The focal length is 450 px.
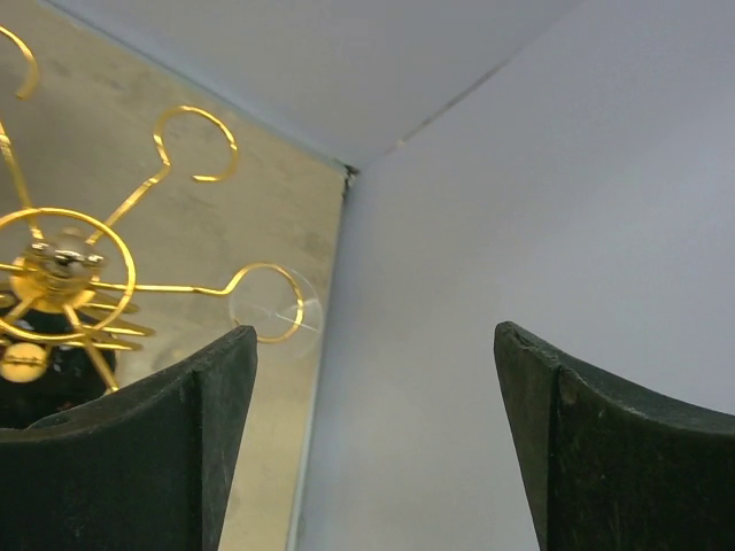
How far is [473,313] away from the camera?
482mm

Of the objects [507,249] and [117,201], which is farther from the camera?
[117,201]

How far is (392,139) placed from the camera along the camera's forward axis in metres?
0.728

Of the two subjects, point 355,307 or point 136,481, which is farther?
point 355,307

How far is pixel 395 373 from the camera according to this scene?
0.547 metres

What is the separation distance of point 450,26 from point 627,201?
12.50 inches

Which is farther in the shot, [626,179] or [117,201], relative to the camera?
[117,201]

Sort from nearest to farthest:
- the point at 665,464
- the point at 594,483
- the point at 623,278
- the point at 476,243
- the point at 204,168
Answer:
the point at 665,464, the point at 594,483, the point at 623,278, the point at 476,243, the point at 204,168

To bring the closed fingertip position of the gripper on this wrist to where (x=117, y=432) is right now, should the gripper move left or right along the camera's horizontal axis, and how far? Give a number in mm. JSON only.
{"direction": "left", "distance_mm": 40}

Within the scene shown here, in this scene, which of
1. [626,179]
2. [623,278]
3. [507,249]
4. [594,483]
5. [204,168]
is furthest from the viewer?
[204,168]

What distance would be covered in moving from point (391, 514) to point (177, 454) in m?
0.439

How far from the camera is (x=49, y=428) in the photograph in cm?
6.9

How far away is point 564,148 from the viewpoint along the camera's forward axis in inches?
18.10

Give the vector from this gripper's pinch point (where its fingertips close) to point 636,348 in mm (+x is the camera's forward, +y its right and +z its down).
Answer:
(190, 200, 35)

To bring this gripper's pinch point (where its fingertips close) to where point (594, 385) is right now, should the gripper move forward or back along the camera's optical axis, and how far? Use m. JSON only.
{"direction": "back", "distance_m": 0.059}

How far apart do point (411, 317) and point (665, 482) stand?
49.9 cm

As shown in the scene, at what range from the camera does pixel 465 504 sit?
1.342 feet

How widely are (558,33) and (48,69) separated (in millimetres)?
595

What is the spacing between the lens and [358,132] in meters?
0.717

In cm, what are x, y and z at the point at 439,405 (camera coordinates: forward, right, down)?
(47.5, 6.7, 13.1)

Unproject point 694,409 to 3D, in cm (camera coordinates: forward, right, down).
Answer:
(7.8, 5.6, 2.2)

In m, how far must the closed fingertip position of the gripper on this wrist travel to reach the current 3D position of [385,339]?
0.439

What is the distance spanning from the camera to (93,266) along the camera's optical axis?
19.3cm

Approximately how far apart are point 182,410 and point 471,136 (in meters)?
0.568

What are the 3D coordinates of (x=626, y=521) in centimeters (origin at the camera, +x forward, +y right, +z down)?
(7.2, 4.1, 3.9)

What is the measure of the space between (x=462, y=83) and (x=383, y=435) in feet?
1.563

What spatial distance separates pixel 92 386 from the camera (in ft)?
1.432
